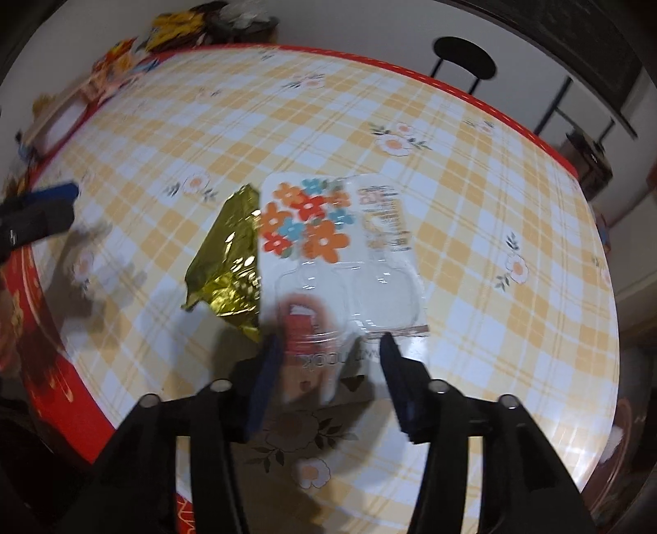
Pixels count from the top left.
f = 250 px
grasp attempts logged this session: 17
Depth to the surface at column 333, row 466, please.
5.2 inches
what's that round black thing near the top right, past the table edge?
It looks like the seat or back of a black chair or stool.
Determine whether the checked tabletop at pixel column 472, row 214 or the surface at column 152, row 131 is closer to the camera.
The checked tabletop at pixel column 472, row 214
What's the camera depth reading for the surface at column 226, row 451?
2.0 inches
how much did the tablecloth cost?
Can't tell the price from a photo.
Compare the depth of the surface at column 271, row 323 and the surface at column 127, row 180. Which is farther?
The surface at column 127, row 180
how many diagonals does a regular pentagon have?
A regular pentagon has 5 diagonals.
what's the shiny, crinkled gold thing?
a foil wrapper or packet
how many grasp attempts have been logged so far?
17 attempts
